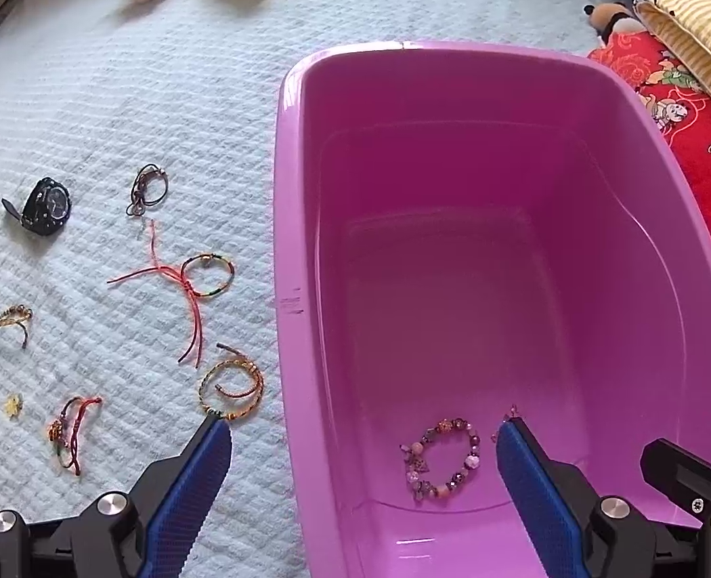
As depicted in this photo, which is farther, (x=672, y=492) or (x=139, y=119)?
(x=139, y=119)

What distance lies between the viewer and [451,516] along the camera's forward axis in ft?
0.992

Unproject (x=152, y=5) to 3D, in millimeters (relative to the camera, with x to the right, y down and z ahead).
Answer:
(-359, -506, 544)

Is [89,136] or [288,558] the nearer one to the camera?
[288,558]

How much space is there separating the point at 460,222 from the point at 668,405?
0.829 feet

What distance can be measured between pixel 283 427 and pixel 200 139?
0.326 meters

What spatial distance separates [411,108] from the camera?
28.0 centimetres

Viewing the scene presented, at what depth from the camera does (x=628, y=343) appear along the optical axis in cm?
26.6

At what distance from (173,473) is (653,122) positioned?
0.329 metres

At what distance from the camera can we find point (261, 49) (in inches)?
18.93

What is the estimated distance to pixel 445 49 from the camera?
23.6cm

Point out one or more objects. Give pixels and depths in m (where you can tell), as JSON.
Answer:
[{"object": "bedspread", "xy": [93, 83], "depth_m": 0.477}, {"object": "braided cord bracelet", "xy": [231, 391]}, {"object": "red knotted bracelet", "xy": [72, 425]}, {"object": "tiny yellow charm", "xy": [12, 404], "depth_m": 0.324}, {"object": "black watch", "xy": [42, 202], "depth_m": 0.365}, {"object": "red string", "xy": [187, 286]}]

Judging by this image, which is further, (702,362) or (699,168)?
(699,168)

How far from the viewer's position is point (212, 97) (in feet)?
1.490

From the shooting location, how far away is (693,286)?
0.196 meters

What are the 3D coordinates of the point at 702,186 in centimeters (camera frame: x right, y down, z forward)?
(25.9, -8.2, 22.4)

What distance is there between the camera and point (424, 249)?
38.3 centimetres

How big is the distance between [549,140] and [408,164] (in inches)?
4.82
